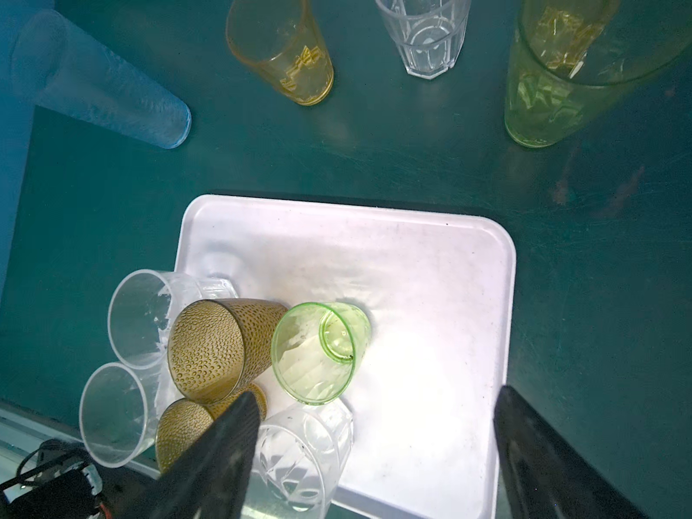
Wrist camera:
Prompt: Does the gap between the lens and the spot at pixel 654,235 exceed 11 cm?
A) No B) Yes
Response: B

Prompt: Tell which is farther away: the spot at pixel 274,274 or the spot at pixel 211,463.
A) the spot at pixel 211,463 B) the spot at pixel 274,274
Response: B

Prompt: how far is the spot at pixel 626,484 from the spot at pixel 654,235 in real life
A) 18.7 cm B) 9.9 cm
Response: A

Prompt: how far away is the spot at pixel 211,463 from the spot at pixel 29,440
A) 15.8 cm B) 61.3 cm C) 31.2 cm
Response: B

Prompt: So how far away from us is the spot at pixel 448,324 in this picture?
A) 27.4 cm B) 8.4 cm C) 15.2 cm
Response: A

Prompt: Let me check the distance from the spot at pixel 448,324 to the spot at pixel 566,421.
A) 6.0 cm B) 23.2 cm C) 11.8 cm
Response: C

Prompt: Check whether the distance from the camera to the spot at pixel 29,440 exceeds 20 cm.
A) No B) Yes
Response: B

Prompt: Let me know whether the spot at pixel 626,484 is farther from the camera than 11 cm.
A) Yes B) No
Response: A

